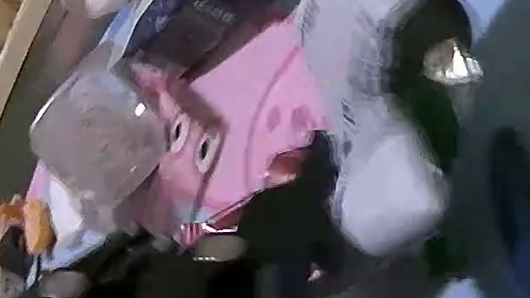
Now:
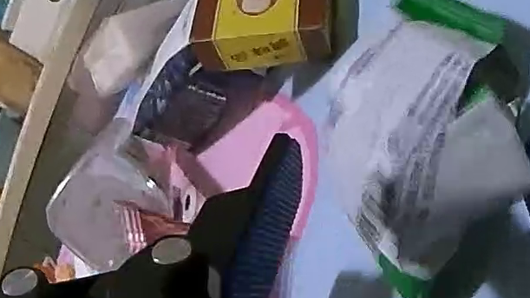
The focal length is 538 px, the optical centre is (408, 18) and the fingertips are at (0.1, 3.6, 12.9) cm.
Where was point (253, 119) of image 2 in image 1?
[259, 43]
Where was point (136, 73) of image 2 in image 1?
out of view
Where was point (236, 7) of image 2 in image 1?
out of view
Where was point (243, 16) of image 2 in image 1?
out of view
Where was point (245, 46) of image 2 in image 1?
out of view
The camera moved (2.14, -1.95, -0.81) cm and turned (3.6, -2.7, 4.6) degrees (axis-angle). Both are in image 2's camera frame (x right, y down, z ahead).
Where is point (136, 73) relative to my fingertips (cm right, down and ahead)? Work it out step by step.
In image 1: out of view, so can't triangulate
Estimated depth ≈ 30.7 cm
Right of the camera ≈ -17.2 cm
Down from the camera ≈ 3.5 cm
Offset = (right, down, depth) - fingertips = (-17.2, 3.5, 30.7) - (0.1, 3.6, 12.9) = (-17.3, -0.1, 17.8) cm
Between the fingers? no
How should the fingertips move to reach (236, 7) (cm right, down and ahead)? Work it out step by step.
In image 1: out of view, so can't triangulate
Estimated depth ≈ 22.1 cm
Right of the camera ≈ -7.4 cm
Down from the camera ≈ -0.5 cm
Offset = (right, down, depth) - fingertips = (-7.4, -0.5, 22.1) - (0.1, 3.6, 12.9) = (-7.5, -4.1, 9.2) cm
Between the fingers? no
